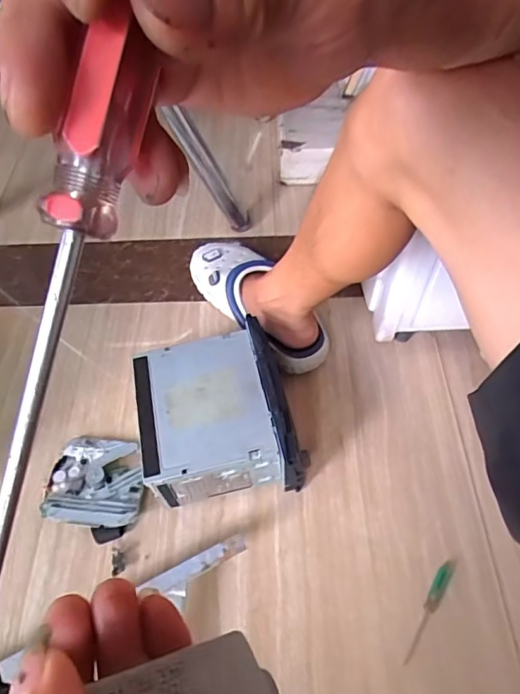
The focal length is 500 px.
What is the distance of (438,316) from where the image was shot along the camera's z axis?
705 millimetres

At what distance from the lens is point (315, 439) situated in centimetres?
69.4

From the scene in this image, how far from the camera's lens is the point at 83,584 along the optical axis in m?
0.586

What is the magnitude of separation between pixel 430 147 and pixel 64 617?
337 millimetres

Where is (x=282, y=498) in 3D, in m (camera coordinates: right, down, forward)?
(0.028, 0.193, 0.648)

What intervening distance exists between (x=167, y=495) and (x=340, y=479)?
8.78 inches

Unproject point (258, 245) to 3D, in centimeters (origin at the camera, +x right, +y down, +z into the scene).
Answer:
(-0.2, -17.8, 88.2)

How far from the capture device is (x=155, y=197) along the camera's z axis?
0.143 m

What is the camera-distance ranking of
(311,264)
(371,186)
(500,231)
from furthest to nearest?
(311,264)
(371,186)
(500,231)

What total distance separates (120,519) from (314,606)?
24.9cm

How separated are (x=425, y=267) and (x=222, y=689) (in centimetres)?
57.9

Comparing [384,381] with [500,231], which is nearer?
[500,231]

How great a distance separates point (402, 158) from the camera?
36.4cm

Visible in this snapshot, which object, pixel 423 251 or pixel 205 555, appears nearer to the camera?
pixel 205 555

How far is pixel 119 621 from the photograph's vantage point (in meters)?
0.163

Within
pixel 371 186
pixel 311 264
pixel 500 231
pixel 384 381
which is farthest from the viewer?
pixel 384 381

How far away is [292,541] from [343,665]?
0.447 feet

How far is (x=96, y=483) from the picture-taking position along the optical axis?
636mm

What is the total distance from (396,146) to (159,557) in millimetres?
520

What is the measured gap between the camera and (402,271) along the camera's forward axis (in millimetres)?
656

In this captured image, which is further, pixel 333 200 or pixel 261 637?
pixel 261 637

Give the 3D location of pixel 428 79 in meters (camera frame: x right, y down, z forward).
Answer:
(0.103, -0.164, 0.310)

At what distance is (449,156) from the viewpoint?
1.120ft
